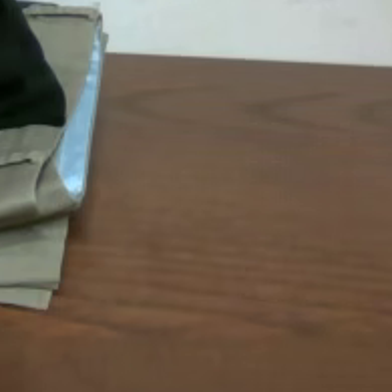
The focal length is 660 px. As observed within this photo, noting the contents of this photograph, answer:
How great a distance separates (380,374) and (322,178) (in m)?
0.170

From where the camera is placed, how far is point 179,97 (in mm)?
539

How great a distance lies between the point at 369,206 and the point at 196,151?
0.122 metres

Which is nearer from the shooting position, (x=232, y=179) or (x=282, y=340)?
(x=282, y=340)

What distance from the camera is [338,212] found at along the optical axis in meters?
0.437

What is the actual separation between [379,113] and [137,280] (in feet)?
0.983

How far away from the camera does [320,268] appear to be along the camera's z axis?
0.388 metres

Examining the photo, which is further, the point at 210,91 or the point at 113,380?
the point at 210,91

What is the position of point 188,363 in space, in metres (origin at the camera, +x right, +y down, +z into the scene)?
(-0.005, 0.078, 0.316)

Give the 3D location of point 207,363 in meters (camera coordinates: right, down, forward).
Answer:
(0.005, 0.078, 0.318)

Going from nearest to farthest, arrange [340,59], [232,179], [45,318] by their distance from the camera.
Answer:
[45,318] < [232,179] < [340,59]

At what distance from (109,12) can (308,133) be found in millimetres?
204

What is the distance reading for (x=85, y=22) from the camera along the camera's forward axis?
437 mm

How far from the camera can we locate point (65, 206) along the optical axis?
1.079 ft

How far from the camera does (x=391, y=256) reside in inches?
16.03

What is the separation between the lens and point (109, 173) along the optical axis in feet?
1.429

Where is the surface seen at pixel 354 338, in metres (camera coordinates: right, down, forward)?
(0.079, 0.071, 0.346)

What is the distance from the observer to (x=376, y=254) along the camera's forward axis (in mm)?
407

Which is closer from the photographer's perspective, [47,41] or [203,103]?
[47,41]

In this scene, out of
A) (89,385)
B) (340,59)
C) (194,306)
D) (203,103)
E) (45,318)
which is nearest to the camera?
(89,385)

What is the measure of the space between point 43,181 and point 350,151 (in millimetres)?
264

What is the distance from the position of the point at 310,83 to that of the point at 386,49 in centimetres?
9.5

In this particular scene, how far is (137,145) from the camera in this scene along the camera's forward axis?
1.541 ft
